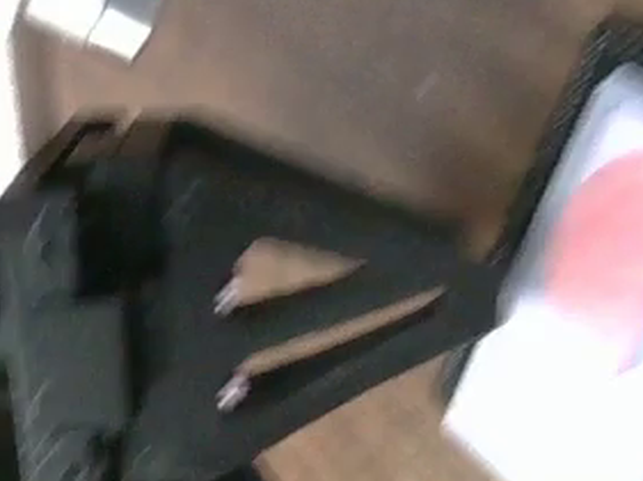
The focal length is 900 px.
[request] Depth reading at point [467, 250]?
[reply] About 19.6 cm.
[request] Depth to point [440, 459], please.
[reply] Point [440, 459] sits about 25.3 cm away.
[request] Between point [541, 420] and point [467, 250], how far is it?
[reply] Around 5.6 cm.
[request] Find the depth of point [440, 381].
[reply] It's 25.0 cm away.
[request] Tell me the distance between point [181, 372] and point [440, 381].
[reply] approx 9.6 cm
